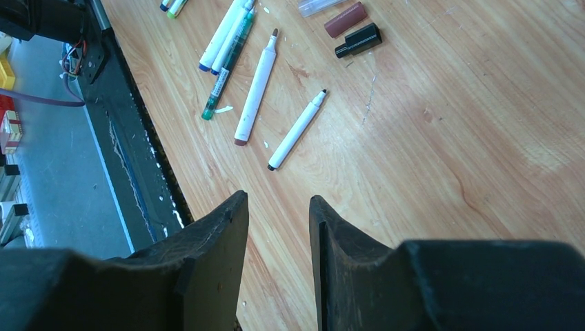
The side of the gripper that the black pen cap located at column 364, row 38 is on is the right.
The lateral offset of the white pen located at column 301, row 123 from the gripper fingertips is 16 mm to the right.
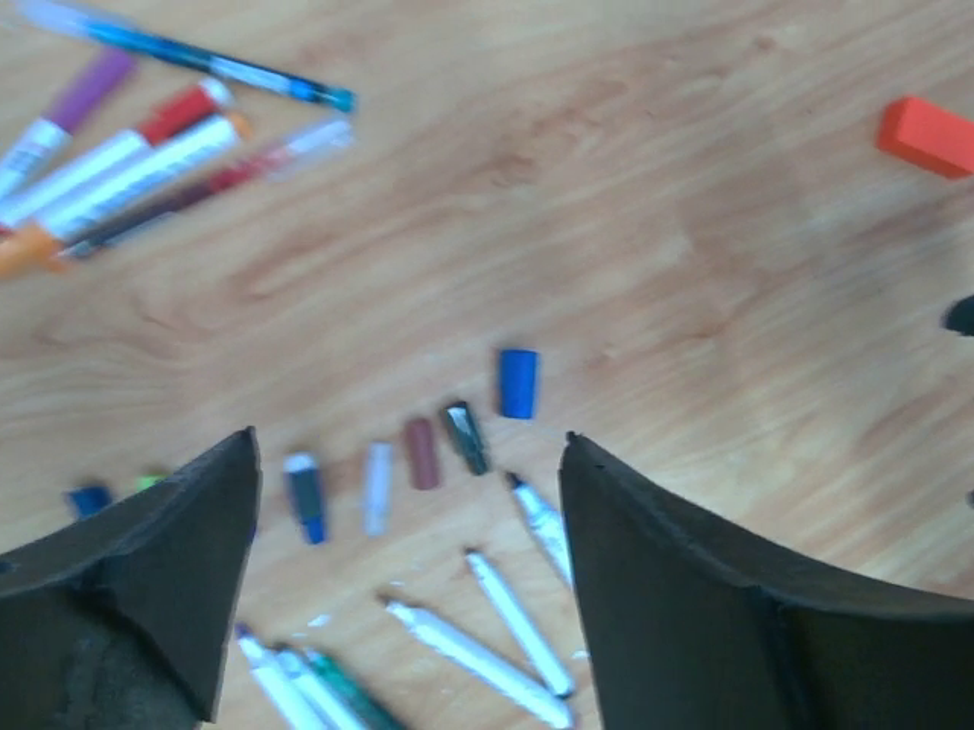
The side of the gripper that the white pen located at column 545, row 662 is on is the right.
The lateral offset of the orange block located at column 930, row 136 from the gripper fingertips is 261 mm to the right.
